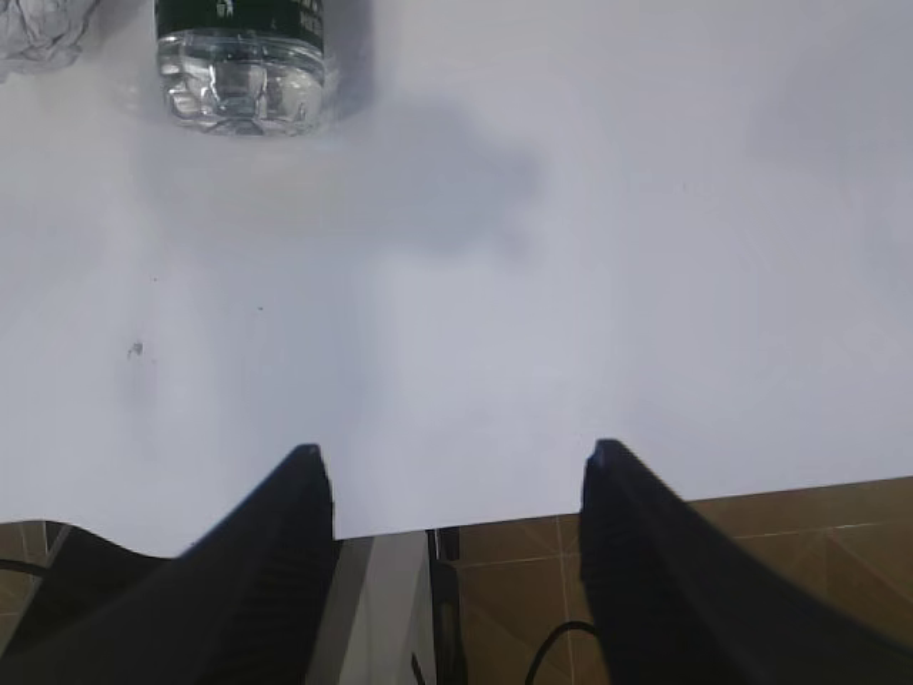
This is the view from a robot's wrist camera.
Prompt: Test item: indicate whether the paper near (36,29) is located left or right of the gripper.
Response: left

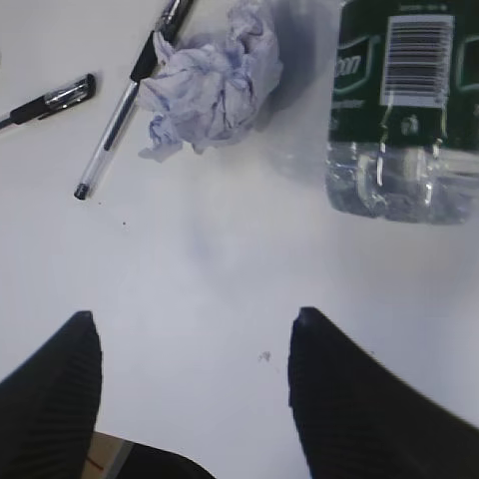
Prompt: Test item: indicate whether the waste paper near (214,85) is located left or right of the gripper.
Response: right

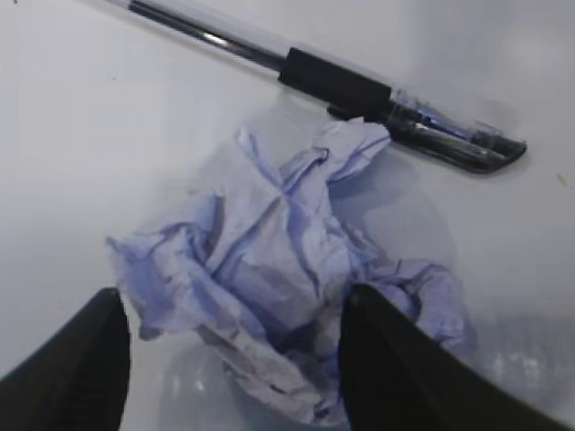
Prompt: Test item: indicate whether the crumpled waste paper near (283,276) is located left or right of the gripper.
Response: right

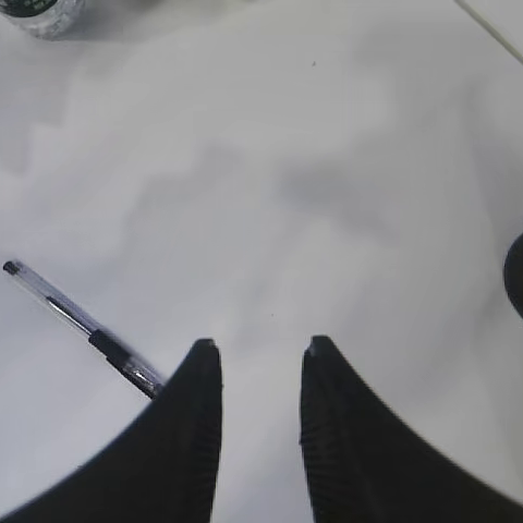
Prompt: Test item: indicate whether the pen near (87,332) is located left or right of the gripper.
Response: left

